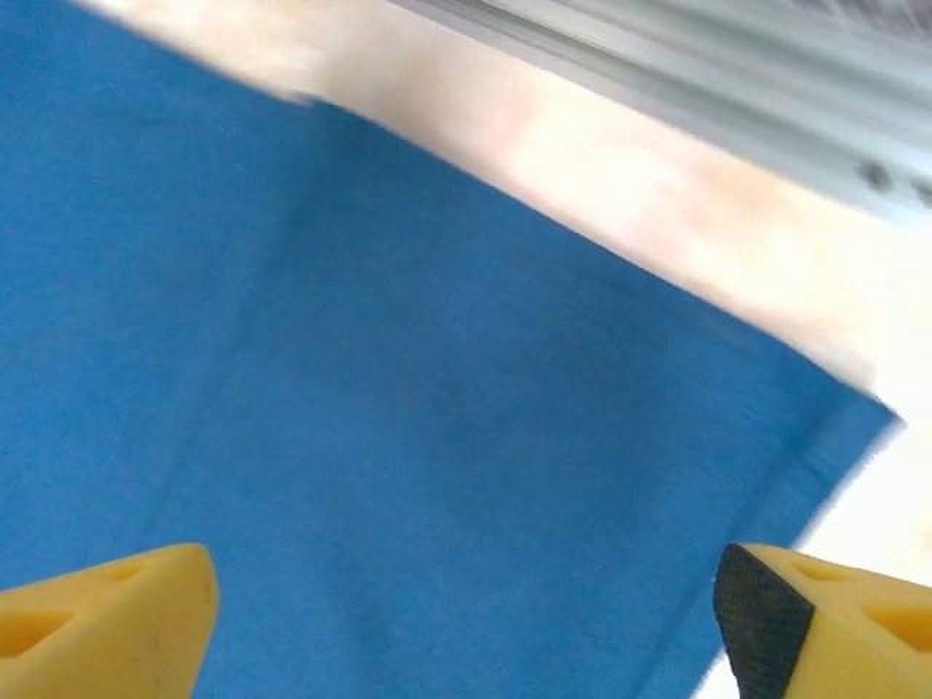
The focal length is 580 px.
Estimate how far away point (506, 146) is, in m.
0.207
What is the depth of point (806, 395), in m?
0.177
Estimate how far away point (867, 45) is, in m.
0.178
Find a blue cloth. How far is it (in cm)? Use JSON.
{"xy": [463, 452], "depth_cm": 21.0}
